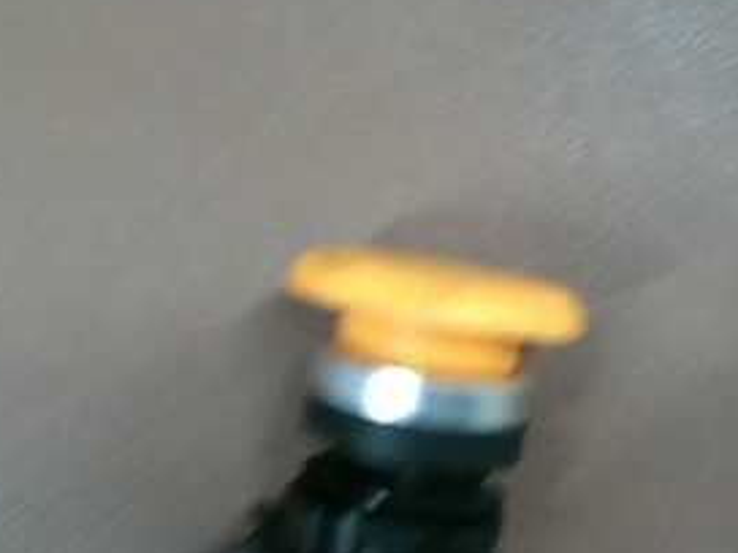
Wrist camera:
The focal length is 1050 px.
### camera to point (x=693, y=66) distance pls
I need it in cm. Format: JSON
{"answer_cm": 15.7}

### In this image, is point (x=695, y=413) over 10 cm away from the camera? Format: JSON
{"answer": true}

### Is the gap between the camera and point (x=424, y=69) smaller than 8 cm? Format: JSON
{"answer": false}

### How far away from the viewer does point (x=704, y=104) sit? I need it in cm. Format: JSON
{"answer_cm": 15.6}

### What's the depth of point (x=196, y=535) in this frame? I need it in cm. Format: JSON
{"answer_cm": 16.1}

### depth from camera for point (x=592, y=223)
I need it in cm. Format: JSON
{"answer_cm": 15.8}

